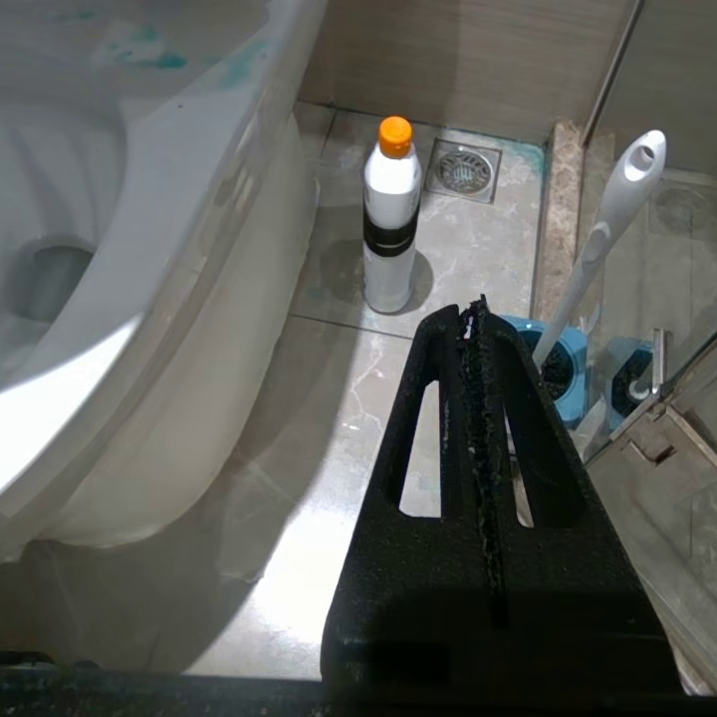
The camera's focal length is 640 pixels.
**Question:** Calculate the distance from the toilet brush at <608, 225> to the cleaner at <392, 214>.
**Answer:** 28.0 centimetres

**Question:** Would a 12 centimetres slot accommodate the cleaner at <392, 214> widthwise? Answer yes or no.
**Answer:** yes

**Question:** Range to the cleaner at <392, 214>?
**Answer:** 64.7 centimetres

